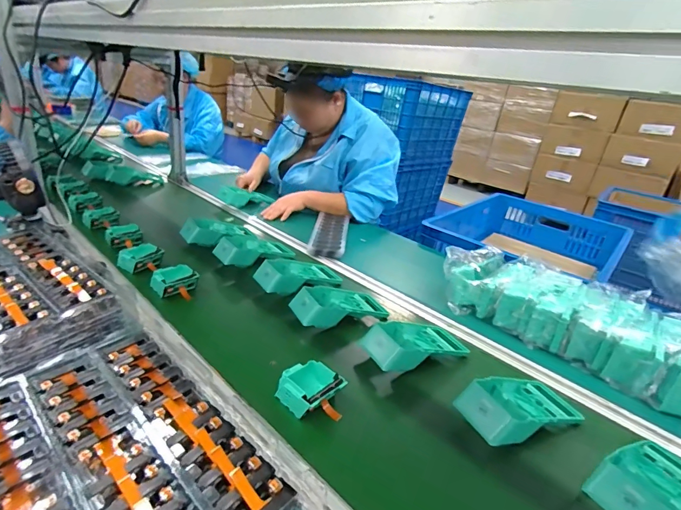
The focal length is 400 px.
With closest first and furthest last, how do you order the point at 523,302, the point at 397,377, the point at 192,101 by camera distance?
the point at 397,377 → the point at 523,302 → the point at 192,101

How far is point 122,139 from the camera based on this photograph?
198.0 centimetres

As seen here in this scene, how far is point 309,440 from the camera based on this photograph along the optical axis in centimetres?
51.7

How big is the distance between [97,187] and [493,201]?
5.214ft

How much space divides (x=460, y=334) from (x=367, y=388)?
0.858 feet

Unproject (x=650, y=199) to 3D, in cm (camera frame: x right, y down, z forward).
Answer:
(158.8, -28.6, 215.6)

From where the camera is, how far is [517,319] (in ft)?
2.63

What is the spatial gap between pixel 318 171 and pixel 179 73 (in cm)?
57.2

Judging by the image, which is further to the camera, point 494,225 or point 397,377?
point 494,225

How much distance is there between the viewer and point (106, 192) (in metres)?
1.38

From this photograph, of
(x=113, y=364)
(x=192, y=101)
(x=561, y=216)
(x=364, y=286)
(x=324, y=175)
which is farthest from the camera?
(x=192, y=101)

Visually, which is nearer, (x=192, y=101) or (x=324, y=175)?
(x=324, y=175)

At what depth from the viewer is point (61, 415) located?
44.1cm

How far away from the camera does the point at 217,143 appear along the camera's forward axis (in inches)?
82.41

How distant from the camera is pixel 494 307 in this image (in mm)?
827

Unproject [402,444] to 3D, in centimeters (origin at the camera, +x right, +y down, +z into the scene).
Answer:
(8.0, 25.0, 53.0)

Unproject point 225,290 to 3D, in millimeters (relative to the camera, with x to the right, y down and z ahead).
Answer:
(-249, 77, 835)

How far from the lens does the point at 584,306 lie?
2.437ft

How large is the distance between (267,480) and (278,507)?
0.03 meters

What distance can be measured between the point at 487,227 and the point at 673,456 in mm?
1288

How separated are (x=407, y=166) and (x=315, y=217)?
111.7cm

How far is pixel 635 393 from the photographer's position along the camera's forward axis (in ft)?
2.29

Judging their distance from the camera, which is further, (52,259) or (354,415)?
(52,259)
